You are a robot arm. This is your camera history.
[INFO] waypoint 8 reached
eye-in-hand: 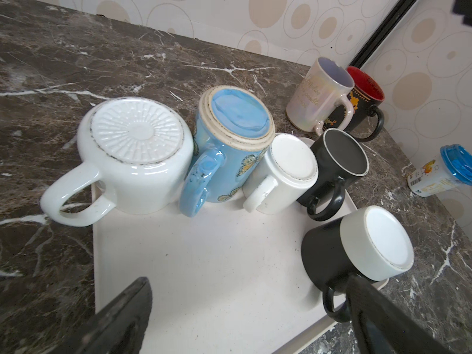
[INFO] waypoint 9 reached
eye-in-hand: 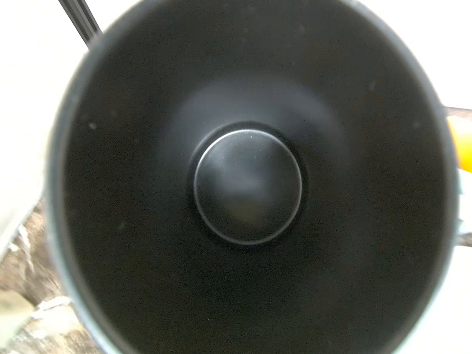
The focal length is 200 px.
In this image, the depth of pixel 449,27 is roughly 0.326 meters.
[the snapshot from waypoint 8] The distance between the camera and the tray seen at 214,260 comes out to 0.233 meters.
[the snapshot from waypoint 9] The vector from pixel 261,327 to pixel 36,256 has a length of 0.364 meters.
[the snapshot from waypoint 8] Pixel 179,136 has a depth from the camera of 0.195 meters.
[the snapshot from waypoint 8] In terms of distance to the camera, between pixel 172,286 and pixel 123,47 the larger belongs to pixel 123,47.
